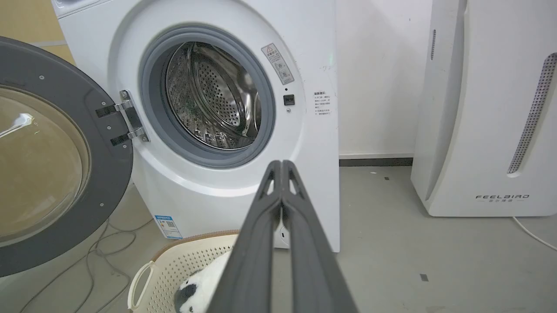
- the spot at (134,211) distance to camera: 99.9 centimetres.
- camera-to-spot at (488,34) distance: 42.3 centimetres.
- closer to viewer the spot at (407,206) vs the spot at (161,122): The spot at (161,122).
- the spot at (471,186) distance to camera: 60.5 centimetres.
- measured depth of the spot at (165,278): 54.7 centimetres.
- camera range to the spot at (258,64): 42.9 centimetres.
- measured distance the spot at (161,122) to the spot at (407,206): 85.3 centimetres.
